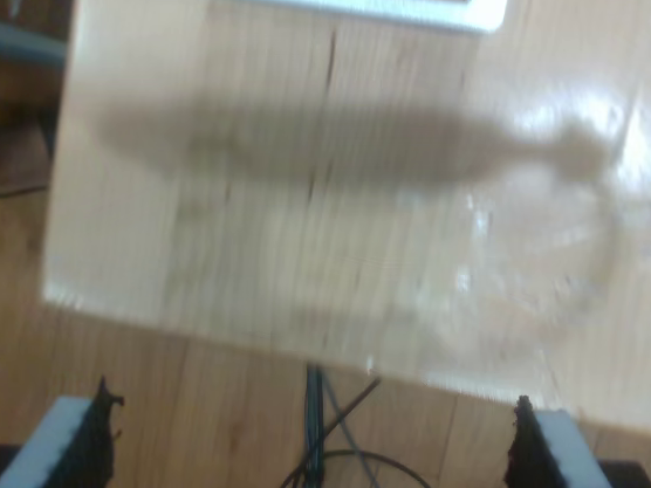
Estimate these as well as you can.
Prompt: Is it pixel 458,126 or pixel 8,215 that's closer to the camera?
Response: Pixel 458,126

